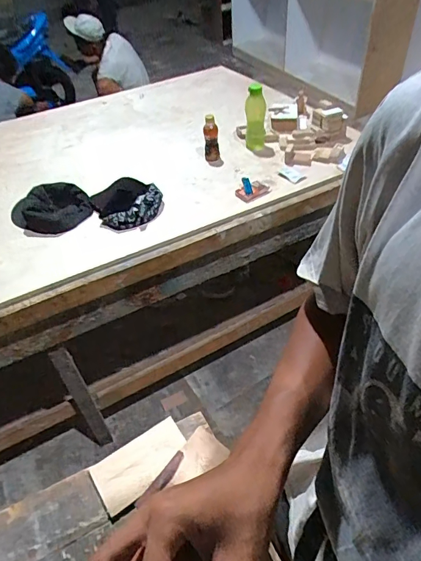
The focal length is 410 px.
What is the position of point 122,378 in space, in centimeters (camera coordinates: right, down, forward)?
(-30.4, 34.2, 141.5)

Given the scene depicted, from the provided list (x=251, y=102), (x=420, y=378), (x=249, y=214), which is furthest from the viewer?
(x=251, y=102)

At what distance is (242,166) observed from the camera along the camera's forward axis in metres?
1.305

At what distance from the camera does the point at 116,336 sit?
175.4cm

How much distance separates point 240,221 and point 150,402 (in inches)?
32.38

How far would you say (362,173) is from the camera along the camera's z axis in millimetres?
303

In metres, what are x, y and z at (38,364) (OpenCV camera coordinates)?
(-0.614, 0.299, 1.452)

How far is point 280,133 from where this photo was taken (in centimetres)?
140.8

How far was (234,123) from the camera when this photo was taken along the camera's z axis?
1.479 meters

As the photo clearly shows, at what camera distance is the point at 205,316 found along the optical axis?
1933 millimetres

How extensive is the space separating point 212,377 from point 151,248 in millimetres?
736

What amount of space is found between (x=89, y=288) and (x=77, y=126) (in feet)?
2.752

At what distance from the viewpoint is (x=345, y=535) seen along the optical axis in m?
0.356

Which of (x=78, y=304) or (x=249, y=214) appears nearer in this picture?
(x=78, y=304)

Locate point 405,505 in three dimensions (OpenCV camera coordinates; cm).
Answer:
(13.2, 15.3, 27.7)

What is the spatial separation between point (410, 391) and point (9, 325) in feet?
3.099

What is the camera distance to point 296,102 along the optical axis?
1465mm

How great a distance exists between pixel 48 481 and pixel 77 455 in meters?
0.119

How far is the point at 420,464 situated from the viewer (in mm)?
262

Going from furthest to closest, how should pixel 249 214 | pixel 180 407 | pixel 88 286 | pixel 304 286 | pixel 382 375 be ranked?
1. pixel 304 286
2. pixel 180 407
3. pixel 249 214
4. pixel 88 286
5. pixel 382 375

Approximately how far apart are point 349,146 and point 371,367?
3.964ft

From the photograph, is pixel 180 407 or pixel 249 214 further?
pixel 180 407

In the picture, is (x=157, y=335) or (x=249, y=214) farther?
(x=157, y=335)
